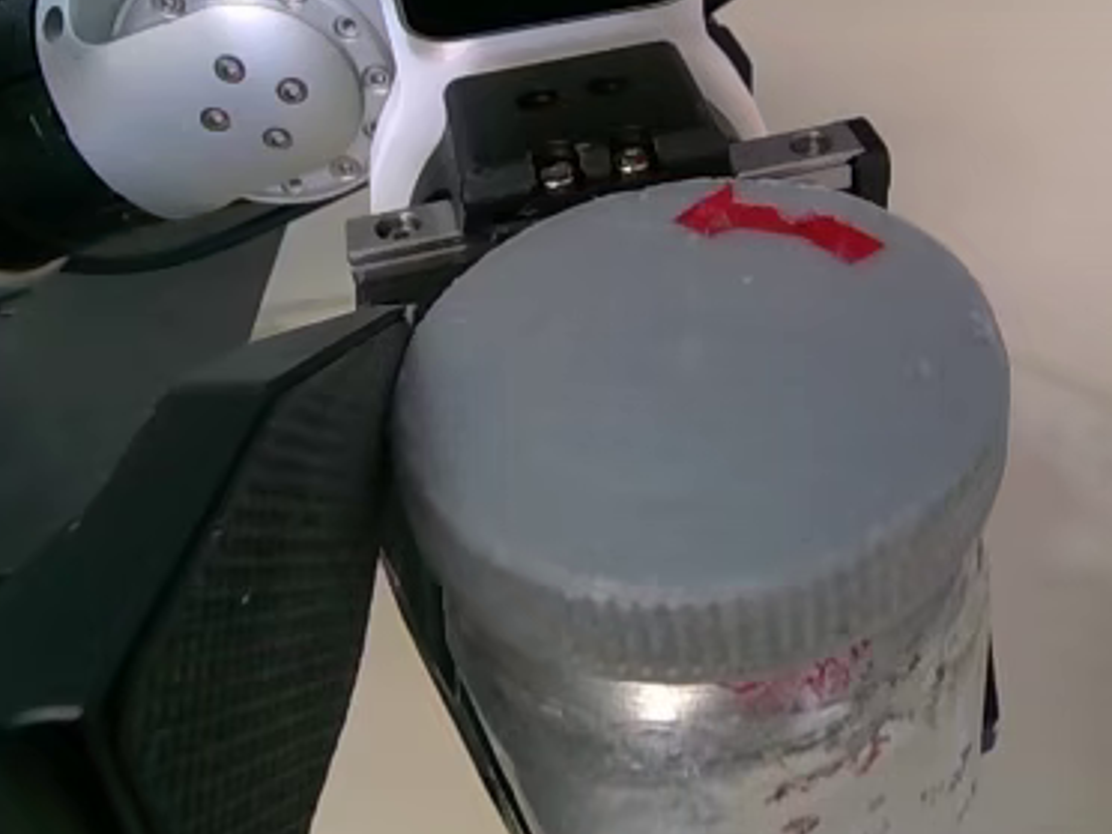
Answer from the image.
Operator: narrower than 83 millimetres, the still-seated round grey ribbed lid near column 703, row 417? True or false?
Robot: True
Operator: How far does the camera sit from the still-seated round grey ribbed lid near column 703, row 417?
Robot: Close to 8.7 centimetres.
